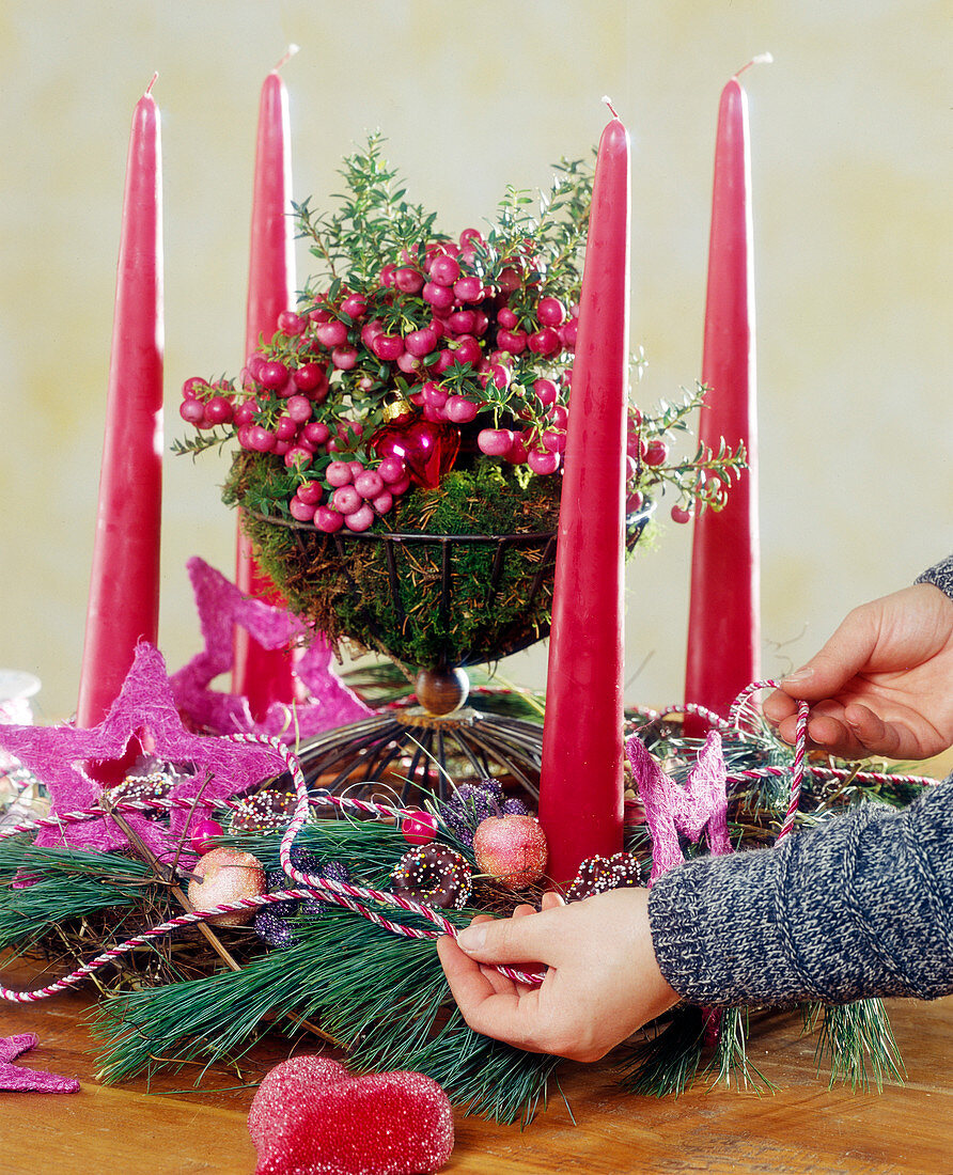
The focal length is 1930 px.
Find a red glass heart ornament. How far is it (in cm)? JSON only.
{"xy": [419, 447], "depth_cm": 73.2}
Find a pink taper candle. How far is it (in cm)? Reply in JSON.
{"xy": [592, 548], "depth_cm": 68.1}
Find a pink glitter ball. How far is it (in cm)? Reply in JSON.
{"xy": [225, 883], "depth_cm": 67.5}
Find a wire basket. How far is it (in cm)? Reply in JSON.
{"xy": [422, 588], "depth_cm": 73.6}
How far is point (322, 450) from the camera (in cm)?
75.4
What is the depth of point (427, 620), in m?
0.746
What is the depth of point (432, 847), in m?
0.686
